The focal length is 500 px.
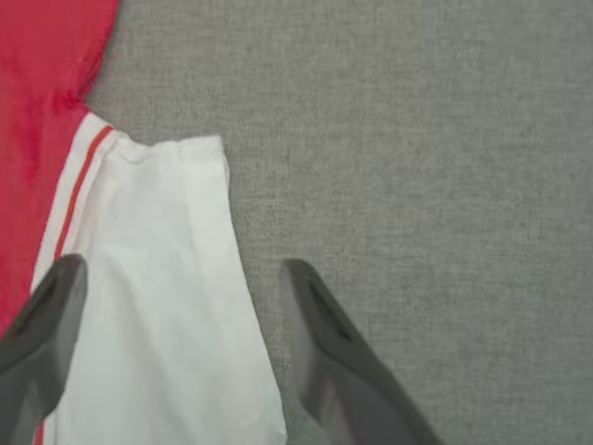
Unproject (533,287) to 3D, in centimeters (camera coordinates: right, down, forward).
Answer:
(8.0, 2.3, 19.7)

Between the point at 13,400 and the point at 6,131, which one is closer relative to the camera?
the point at 13,400

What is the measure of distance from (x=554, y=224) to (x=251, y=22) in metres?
0.138

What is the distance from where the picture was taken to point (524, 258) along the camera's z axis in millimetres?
198

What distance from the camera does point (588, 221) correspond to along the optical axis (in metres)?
0.201

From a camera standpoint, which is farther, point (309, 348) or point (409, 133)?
point (409, 133)

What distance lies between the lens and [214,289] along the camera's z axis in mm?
188

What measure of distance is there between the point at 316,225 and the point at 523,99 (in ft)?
0.288

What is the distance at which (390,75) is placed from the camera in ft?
0.687

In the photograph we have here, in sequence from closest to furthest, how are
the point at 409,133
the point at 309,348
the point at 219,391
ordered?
the point at 309,348 < the point at 219,391 < the point at 409,133

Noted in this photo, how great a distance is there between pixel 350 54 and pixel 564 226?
0.099 meters

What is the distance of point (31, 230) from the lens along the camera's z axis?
0.198 meters

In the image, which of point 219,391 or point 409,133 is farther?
point 409,133

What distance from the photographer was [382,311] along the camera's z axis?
0.644 ft

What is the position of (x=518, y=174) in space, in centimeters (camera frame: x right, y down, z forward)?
(7.7, -1.7, 20.3)

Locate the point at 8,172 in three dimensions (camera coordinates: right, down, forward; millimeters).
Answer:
(-132, -24, 205)

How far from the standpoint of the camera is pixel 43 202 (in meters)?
0.198

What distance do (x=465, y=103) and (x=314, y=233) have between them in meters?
0.074

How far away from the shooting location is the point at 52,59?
0.212m

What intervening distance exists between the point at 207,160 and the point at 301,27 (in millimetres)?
71

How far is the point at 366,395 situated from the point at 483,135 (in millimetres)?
150

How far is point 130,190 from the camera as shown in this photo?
0.193 metres

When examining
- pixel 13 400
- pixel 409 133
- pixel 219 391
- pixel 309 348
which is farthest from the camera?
pixel 409 133
